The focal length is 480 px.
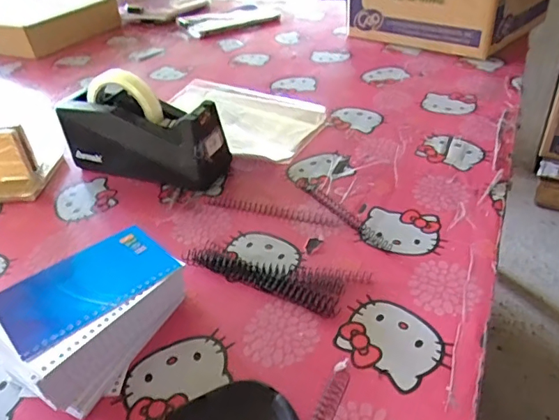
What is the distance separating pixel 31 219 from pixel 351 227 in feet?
1.23

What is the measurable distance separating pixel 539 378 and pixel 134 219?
1.22 meters

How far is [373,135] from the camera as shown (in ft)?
2.22

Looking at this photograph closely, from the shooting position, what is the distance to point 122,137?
57.7 cm

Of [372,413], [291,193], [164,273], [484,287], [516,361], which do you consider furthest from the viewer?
[516,361]

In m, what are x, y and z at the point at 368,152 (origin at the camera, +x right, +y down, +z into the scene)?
(0.118, -0.076, 0.637)

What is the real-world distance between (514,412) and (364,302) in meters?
1.02

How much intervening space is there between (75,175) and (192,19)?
2.303 ft

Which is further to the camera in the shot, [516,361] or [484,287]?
[516,361]

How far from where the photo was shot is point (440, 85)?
0.79 meters

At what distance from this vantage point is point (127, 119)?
0.57 metres

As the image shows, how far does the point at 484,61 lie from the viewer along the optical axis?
0.84 m

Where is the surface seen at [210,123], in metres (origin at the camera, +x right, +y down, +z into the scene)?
(-0.083, -0.103, 0.572)

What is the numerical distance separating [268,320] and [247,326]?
19 millimetres

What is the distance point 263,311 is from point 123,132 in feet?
0.95

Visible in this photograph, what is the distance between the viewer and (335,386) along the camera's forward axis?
36.9 centimetres

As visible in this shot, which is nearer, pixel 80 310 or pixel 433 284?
pixel 80 310

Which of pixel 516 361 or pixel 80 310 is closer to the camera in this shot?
pixel 80 310

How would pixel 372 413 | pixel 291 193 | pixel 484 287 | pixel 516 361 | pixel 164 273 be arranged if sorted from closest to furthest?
pixel 372 413, pixel 164 273, pixel 484 287, pixel 291 193, pixel 516 361

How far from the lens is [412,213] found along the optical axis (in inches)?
20.63

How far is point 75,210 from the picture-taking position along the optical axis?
568 millimetres

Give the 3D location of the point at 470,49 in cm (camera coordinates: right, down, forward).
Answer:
(33.9, -28.5, 85.4)

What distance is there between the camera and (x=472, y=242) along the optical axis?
0.48 m
